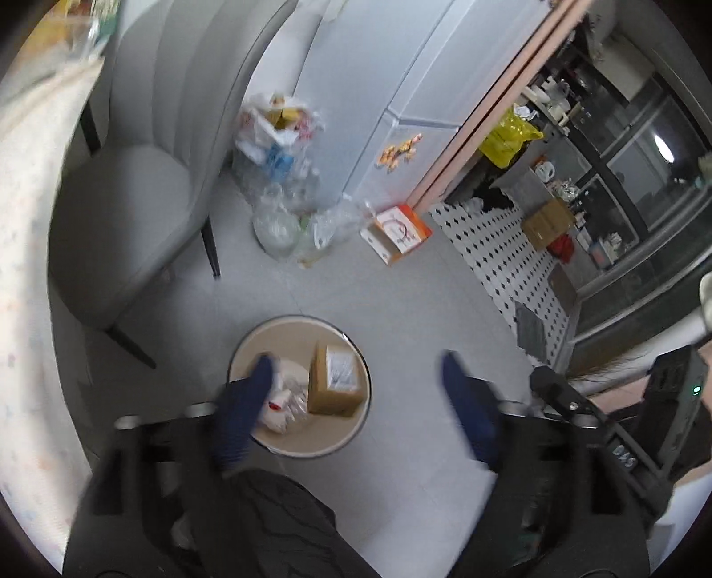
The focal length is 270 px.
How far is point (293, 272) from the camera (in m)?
0.994
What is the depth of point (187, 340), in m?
0.730
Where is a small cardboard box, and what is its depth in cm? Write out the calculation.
Position in the image: (396, 231)
Edge pixels: (379, 214), (411, 250)
Span in the image = √((411 - 379)² + (250 - 214)²) = 48 px
Actual span ≈ 20.7 cm
Distance from the camera = focal length · actual span / span in the image = 270 · 20.7 / 48 = 116.4 cm
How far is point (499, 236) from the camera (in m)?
1.781
